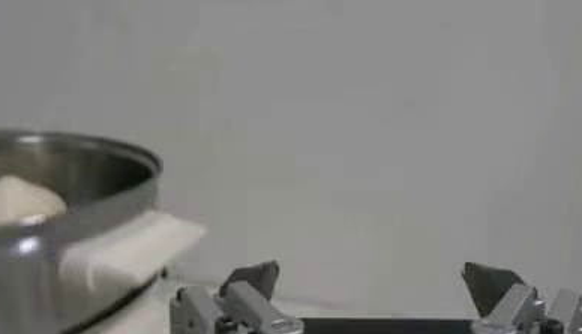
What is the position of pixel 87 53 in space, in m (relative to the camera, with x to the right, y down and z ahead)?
(-0.259, -0.148, 0.664)

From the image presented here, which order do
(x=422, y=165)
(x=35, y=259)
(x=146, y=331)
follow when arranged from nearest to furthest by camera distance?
(x=35, y=259) → (x=146, y=331) → (x=422, y=165)

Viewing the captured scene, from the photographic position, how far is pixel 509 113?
0.50 m

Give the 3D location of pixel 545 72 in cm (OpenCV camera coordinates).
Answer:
(26.6, -9.9, 48.3)

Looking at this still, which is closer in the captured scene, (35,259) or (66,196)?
(35,259)

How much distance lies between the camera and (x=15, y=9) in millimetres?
686

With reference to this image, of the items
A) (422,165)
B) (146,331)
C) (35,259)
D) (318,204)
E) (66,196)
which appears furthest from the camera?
(318,204)

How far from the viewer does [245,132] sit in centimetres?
61.5

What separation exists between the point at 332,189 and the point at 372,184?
0.164 ft

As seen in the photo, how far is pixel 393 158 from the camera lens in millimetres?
558

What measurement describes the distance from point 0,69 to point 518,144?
0.68 m

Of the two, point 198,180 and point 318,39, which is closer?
point 318,39

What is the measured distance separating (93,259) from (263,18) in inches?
15.11

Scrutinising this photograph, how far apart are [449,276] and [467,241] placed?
1.90 inches

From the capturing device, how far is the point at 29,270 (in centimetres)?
26.5

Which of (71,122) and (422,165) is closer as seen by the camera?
(422,165)

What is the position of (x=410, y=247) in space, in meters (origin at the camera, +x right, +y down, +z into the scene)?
(0.143, 0.096, 0.573)

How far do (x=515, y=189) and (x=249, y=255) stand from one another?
33.7 centimetres

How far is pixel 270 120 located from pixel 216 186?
0.11 m

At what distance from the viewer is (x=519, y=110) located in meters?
0.50

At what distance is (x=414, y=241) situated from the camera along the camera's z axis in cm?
57.0

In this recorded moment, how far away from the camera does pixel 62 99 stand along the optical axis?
0.69 meters

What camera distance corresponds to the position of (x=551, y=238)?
51.7 centimetres
